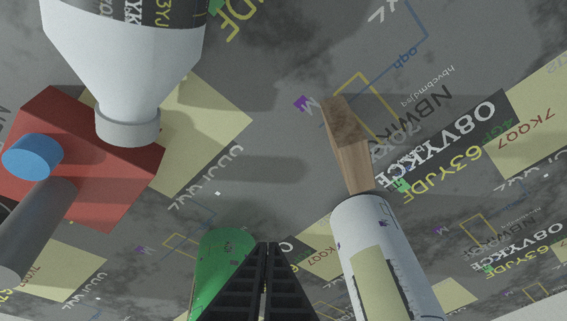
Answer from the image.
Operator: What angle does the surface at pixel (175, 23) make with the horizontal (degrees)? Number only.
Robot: 45
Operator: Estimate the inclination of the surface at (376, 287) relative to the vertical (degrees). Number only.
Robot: 0
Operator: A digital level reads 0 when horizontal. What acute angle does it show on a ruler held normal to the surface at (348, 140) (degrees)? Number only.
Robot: 0
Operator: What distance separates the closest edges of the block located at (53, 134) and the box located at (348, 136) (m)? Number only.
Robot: 0.108
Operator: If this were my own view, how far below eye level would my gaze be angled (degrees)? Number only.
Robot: 52
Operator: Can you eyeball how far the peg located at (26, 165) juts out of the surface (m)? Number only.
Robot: 0.015
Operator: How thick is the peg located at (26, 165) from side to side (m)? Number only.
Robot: 0.021
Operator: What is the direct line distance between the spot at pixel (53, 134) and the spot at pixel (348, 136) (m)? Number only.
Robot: 0.156
